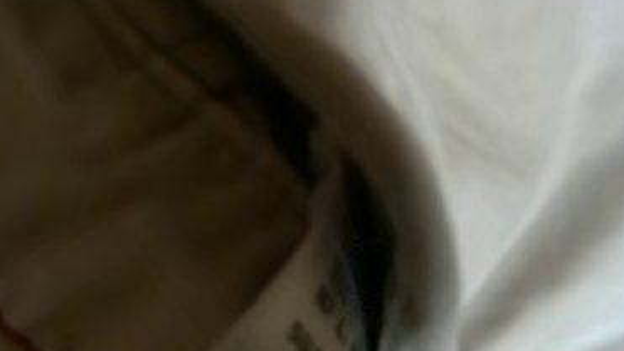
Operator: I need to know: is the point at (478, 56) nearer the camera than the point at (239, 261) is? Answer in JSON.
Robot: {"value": false}
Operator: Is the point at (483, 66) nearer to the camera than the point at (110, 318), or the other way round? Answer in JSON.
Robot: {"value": "point at (110, 318)"}
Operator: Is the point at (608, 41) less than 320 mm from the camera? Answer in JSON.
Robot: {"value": true}
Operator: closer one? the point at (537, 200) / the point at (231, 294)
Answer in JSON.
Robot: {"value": "point at (231, 294)"}
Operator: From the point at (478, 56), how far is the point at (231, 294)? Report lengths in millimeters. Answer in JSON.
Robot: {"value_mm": 97}
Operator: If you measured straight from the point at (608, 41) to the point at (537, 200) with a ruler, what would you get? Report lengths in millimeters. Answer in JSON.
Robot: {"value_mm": 57}
